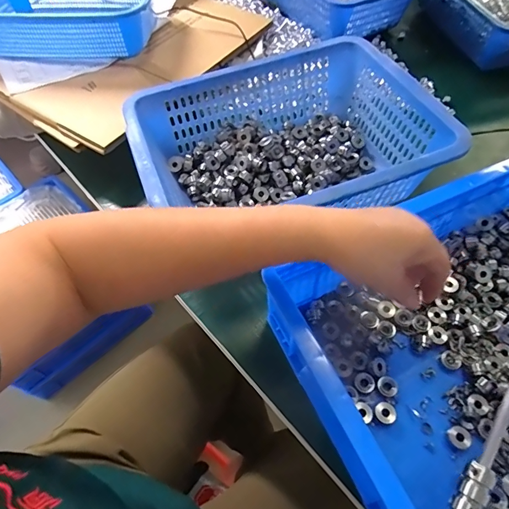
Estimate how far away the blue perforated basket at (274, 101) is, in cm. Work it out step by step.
Edge pixels: (145, 198), (453, 115)
Real span ≈ 40.7 cm
Apparent span = √((453 - 145)² + (198 - 115)²) = 319 px
Focal length ≈ 390 px
Depth = focal length · real span / apparent span = 390 · 40.7 / 319 = 49.8 cm
